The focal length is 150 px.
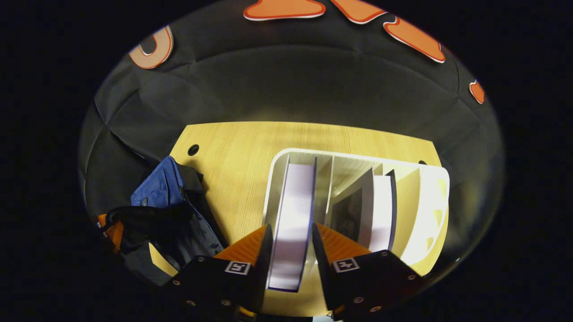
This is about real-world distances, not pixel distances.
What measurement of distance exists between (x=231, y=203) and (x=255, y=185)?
0.087 metres

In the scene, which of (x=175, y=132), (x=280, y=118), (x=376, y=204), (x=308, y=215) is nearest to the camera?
(x=376, y=204)

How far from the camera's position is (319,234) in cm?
11.9

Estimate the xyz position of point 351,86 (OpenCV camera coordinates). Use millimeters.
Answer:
(144, -198, 253)

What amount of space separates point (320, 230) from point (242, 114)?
438 mm

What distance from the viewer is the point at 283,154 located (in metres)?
0.210

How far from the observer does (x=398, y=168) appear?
0.195m

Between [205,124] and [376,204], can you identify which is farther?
[205,124]

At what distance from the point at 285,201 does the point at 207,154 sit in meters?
0.399

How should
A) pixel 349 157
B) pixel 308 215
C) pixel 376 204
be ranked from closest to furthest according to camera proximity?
pixel 376 204
pixel 308 215
pixel 349 157

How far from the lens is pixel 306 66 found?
22.1cm

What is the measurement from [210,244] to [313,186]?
1.031ft

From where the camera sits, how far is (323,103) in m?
0.333

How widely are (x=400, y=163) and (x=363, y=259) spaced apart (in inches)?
7.81

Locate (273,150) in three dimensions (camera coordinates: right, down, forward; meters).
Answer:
(-0.040, -0.047, 0.419)

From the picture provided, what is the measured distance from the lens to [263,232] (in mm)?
127

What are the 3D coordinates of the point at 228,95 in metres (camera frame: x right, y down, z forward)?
(-0.164, -0.218, 0.327)

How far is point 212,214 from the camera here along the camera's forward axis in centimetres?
33.9

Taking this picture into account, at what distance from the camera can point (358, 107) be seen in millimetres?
319

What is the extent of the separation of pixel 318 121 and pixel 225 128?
33.7 centimetres

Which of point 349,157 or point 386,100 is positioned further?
point 386,100

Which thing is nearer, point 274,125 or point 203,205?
point 203,205

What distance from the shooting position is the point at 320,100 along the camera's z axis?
325 millimetres
